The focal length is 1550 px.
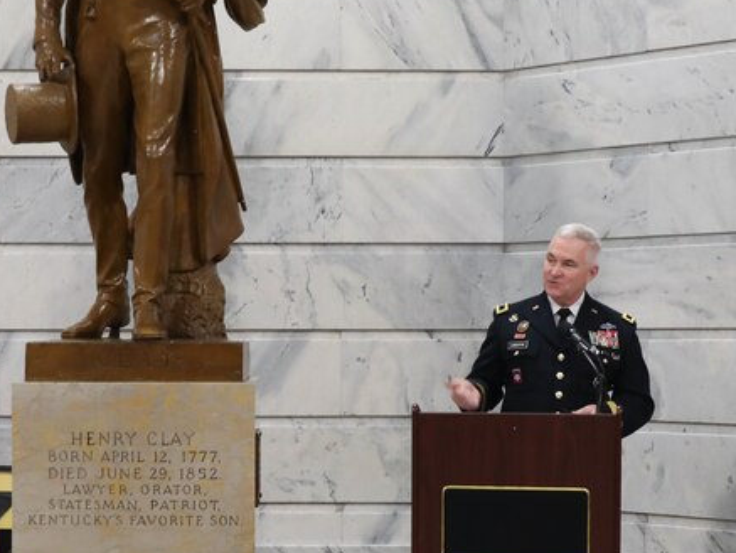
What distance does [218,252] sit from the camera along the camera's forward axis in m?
6.17

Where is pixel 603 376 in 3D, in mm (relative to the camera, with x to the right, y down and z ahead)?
(905, 390, 6144)

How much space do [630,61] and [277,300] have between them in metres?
2.25

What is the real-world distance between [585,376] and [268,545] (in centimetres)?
267

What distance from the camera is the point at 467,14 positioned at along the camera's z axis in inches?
344

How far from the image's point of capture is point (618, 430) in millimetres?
5299

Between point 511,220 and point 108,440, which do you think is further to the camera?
point 511,220

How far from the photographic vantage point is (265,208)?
8589mm

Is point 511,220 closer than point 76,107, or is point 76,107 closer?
point 76,107

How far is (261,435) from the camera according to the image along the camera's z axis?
27.9ft

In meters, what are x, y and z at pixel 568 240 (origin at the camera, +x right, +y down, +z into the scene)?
(0.79, -0.14, 6.29)

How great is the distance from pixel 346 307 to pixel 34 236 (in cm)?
176

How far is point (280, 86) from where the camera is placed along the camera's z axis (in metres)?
8.62

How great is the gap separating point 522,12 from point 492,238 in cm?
124

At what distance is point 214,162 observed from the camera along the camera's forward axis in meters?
6.08

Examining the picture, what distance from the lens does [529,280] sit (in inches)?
340

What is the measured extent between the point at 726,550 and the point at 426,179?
2.51m

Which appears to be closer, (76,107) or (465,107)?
(76,107)

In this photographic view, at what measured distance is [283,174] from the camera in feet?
28.3

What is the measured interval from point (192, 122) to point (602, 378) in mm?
1849

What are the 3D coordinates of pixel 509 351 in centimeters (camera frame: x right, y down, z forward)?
(58, 31, 649)
